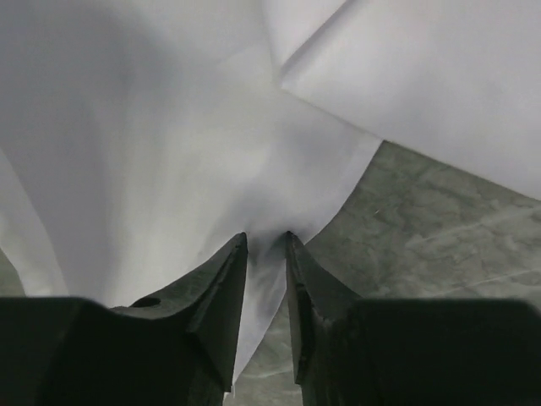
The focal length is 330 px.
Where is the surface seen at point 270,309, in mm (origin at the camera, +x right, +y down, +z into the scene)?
(-4, 55, 167)

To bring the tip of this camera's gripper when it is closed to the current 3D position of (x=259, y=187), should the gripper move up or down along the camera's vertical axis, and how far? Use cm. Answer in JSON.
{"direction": "up", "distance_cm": 2.4}

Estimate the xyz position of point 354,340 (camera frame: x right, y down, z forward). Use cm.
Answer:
(0.7, 1.3, 3.2)

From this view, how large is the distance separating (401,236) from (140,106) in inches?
4.81

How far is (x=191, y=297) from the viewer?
8.0cm

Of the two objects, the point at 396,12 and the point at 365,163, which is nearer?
the point at 396,12

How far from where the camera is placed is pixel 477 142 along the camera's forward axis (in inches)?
4.78

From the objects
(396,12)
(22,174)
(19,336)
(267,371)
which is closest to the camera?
(19,336)

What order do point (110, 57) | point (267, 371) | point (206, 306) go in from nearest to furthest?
point (206, 306) < point (110, 57) < point (267, 371)

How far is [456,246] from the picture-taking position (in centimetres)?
13.9

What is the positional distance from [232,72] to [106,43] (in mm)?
52

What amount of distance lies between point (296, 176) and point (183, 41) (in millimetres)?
68

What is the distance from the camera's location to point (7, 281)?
0.191m

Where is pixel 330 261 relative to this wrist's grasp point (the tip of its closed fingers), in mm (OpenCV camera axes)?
(29, 9, 2)

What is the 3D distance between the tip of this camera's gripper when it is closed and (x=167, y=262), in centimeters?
5.5

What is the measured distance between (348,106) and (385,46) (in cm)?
2.4

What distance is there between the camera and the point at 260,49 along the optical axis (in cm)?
12.1

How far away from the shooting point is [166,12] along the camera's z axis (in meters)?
0.122

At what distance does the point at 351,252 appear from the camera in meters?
0.148

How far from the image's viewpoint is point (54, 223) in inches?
6.68

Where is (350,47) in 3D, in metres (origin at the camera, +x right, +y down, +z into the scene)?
(0.026, -0.054, 0.116)

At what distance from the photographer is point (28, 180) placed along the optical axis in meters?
0.161

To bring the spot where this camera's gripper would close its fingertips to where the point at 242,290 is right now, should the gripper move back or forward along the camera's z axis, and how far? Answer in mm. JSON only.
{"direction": "back", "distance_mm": 23}

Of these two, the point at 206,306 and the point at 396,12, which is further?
the point at 396,12

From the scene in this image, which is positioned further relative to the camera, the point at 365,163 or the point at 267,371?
the point at 267,371

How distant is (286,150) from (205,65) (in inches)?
1.76

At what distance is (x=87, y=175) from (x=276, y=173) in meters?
0.090
